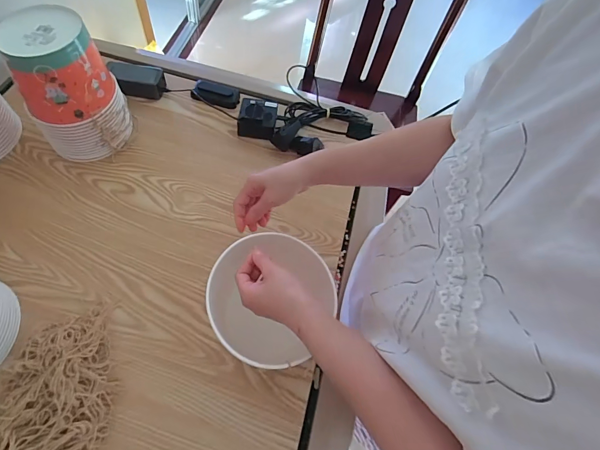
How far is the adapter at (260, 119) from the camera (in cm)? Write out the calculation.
Edges: (257, 99), (257, 139)
Physical size ≈ 8.4 cm
Size in the image = 139 - 99 = 40 px
Focal length ≈ 350 px
Distance from the camera = focal length · physical size / size in the image = 350 · 8.4 / 40 = 73.5 cm
